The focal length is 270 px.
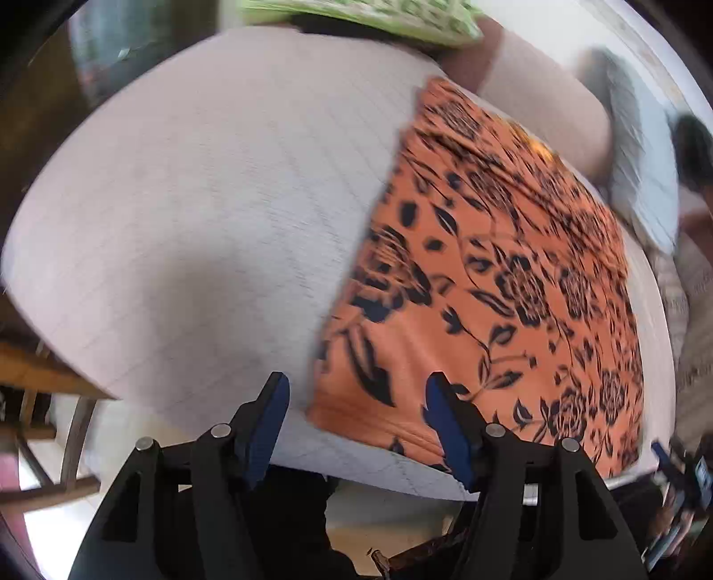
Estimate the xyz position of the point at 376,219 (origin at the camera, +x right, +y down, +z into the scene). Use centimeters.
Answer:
(1.7, -7.1, 21.7)

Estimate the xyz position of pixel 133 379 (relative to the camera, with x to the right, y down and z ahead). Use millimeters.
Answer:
(-157, 51, 142)

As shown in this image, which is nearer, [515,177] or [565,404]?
[565,404]

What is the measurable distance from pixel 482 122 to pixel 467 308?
31.0 centimetres

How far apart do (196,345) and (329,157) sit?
0.202 meters

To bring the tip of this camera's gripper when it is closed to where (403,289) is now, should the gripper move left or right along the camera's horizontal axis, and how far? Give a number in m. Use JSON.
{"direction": "right", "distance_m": 0.035}

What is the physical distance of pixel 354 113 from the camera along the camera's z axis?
0.273 meters

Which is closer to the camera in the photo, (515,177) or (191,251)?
(191,251)

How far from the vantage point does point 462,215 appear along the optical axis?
9.26 inches

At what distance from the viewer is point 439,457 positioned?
17.3 centimetres

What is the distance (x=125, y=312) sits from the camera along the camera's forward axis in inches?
5.95

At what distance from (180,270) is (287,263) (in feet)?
0.270

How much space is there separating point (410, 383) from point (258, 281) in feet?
0.408

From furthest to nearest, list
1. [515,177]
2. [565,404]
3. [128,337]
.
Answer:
[515,177], [565,404], [128,337]

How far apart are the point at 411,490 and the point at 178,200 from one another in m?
0.302

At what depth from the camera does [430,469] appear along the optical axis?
0.180 m

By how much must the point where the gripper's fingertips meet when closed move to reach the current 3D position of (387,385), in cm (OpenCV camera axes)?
(2.1, 1.6, 4.2)

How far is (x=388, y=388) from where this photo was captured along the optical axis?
0.172m

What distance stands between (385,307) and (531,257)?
0.620ft

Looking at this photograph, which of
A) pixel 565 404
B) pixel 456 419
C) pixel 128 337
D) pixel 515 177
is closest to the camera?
pixel 456 419

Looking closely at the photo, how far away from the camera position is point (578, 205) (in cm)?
31.3

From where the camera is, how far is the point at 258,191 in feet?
0.671

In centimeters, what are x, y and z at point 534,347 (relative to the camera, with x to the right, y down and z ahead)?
(16.6, 3.7, 21.3)

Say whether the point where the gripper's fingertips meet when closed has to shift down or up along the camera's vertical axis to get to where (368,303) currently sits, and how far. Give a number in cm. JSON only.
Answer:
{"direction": "up", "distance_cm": 3.7}

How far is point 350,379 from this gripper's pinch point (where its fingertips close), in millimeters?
43

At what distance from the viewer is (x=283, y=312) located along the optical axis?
7.13 inches
